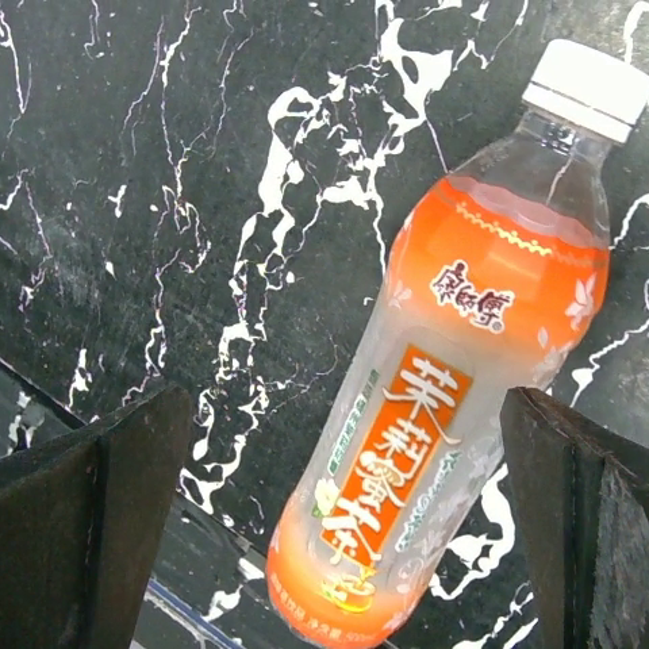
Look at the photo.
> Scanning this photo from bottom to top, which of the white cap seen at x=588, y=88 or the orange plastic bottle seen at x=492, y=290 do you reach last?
The white cap
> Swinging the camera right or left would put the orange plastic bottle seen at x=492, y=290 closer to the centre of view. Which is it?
Right
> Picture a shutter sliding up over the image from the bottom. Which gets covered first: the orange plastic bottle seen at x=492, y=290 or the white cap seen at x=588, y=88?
The orange plastic bottle
